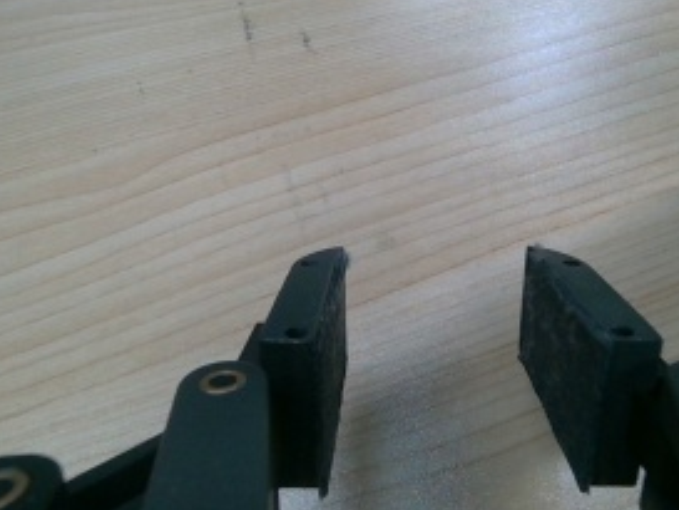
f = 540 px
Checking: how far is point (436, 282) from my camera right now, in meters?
0.141
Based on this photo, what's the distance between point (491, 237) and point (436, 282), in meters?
0.021
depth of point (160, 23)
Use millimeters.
229
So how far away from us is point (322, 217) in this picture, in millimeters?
159
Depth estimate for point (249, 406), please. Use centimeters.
6.6
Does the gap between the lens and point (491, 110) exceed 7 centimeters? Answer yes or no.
Yes
